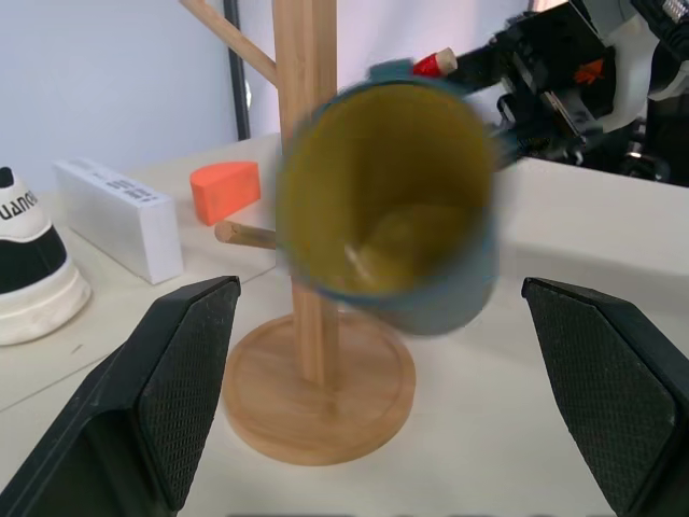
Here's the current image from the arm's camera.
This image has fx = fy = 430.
Between the white box at (118, 214) and the point at (613, 58), the one that comes first in depth is the point at (613, 58).
Along the camera's viewing axis, the mug at (387, 206) is 0.18 m out.
Of the point at (596, 131) and the point at (40, 260), the one farther from the camera is the point at (40, 260).
The point at (14, 210) appears at a camera distance of 0.29 m.
The distance from the camera to the point at (331, 418) is 0.25 m.
The point at (96, 377) is at a depth of 0.06 m.
The point at (406, 346) appears at a camera distance of 0.31 m.
